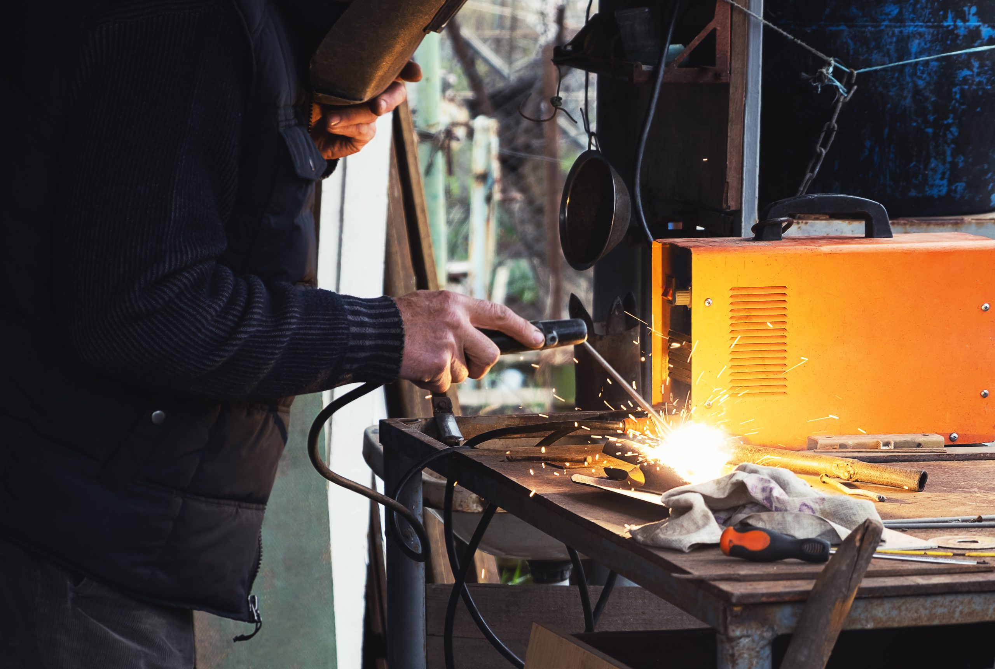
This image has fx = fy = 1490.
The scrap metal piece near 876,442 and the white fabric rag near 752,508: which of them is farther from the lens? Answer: The scrap metal piece
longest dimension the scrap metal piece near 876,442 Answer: 0.13 m
